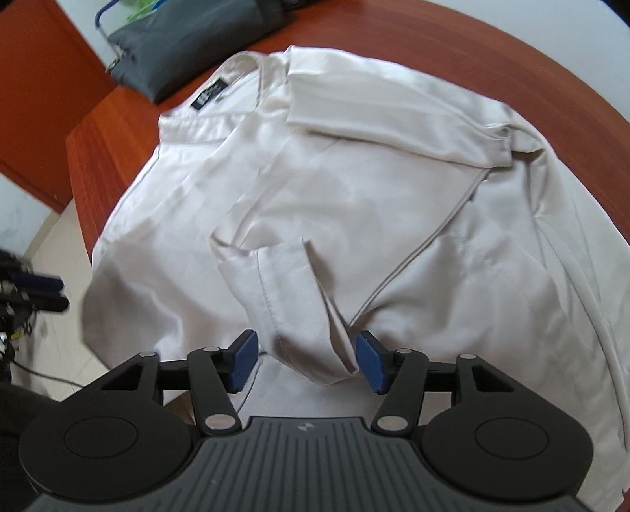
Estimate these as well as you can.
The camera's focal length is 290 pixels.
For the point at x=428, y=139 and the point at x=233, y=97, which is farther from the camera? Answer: The point at x=233, y=97.
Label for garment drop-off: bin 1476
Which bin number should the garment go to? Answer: Bin 1476
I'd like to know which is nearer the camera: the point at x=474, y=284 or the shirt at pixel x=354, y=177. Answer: The point at x=474, y=284.
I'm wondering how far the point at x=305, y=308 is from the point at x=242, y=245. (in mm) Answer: 118 mm.
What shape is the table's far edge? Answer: The table's far edge is curved.
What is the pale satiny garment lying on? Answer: A reddish-brown wooden table
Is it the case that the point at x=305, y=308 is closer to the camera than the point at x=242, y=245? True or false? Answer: True.
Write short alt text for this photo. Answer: A black gripper with blue fingertips reaches over a crumpled pale satin garment on a wooden table.
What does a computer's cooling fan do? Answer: It moves air to carry heat away from the computer's parts.
